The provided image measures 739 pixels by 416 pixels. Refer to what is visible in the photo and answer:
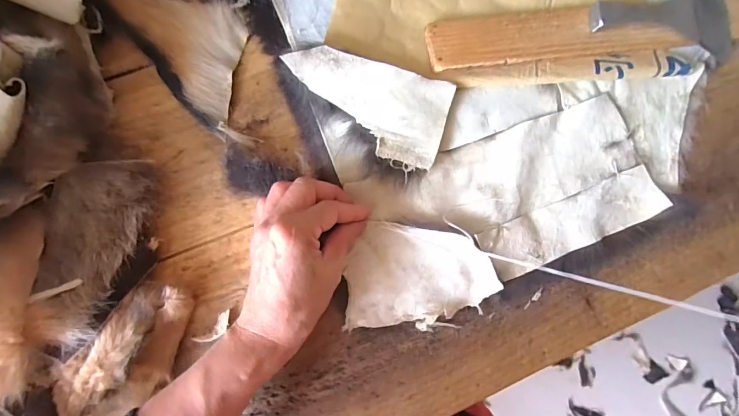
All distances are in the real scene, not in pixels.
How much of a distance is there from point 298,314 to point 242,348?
41 mm

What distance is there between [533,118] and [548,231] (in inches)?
4.06

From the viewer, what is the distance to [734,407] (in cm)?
112.7

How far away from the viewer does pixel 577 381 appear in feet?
3.776

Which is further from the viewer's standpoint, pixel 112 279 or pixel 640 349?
pixel 640 349

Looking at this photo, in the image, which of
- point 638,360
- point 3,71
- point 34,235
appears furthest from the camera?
point 638,360

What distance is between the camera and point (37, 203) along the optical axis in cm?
30.5

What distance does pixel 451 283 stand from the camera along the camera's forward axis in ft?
1.074

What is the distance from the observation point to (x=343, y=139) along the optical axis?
33.2 centimetres

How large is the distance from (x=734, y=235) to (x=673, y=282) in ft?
0.248

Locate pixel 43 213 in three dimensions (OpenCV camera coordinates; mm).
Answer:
(-263, 4, 304)

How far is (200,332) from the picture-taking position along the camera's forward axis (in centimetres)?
31.8

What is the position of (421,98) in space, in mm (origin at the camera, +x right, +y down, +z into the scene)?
(46, -96, 332)

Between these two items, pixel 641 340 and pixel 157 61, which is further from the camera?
pixel 641 340

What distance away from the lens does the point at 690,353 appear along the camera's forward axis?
1143mm

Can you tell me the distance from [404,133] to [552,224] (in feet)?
0.508

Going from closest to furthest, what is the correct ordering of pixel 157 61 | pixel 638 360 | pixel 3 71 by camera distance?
pixel 3 71 < pixel 157 61 < pixel 638 360

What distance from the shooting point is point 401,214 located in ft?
1.071

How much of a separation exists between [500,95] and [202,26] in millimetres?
279

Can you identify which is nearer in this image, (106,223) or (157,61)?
(106,223)

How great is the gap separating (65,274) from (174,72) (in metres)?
0.186

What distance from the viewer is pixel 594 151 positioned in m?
0.346

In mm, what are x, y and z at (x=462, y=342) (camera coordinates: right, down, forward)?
(80, 117, 328)
